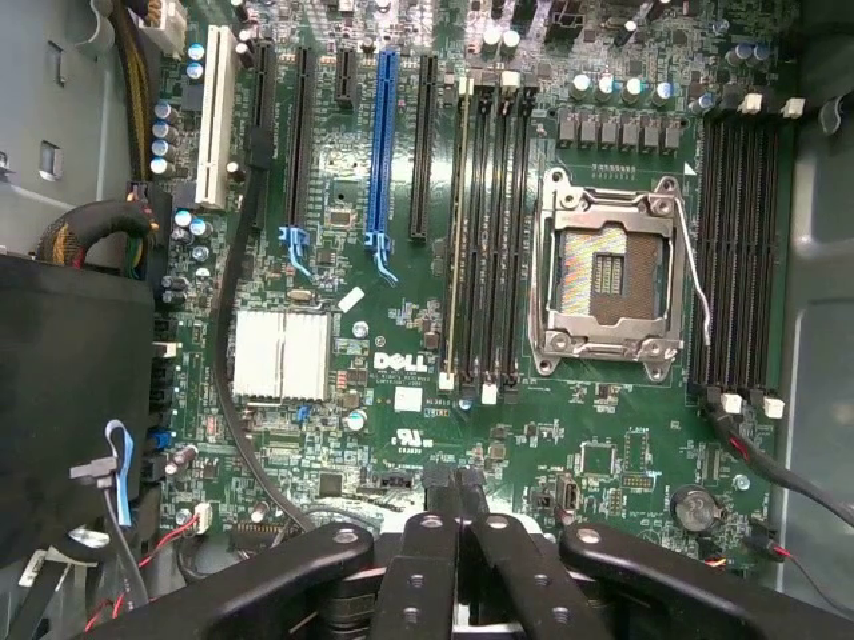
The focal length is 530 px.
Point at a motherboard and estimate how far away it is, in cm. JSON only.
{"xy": [494, 286], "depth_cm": 25.9}
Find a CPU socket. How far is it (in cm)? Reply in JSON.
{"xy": [609, 247], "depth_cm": 25.9}
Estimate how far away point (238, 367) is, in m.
0.253
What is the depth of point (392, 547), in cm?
10.6
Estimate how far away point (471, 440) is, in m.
0.262
